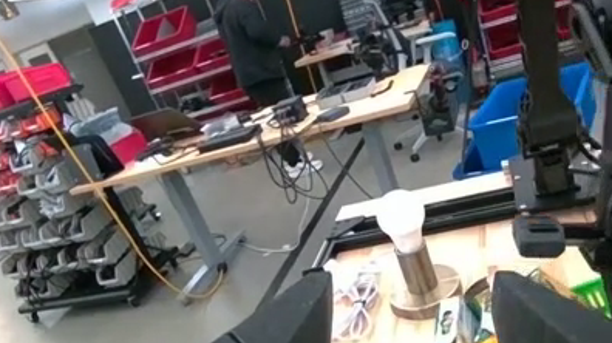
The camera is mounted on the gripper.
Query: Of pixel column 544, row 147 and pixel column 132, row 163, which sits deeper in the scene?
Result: Pixel column 132, row 163.
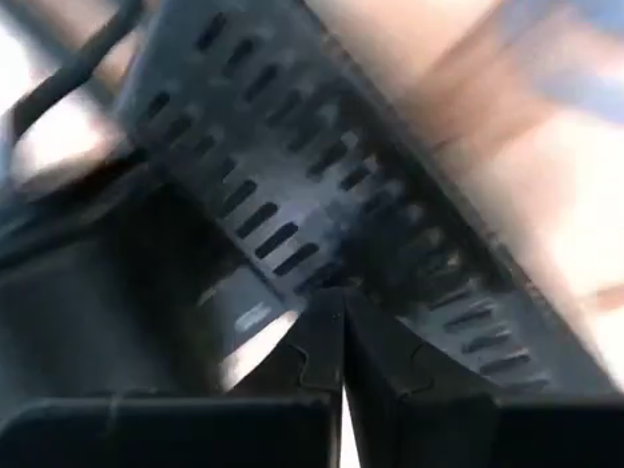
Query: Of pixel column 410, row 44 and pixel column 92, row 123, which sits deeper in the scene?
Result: Pixel column 92, row 123.
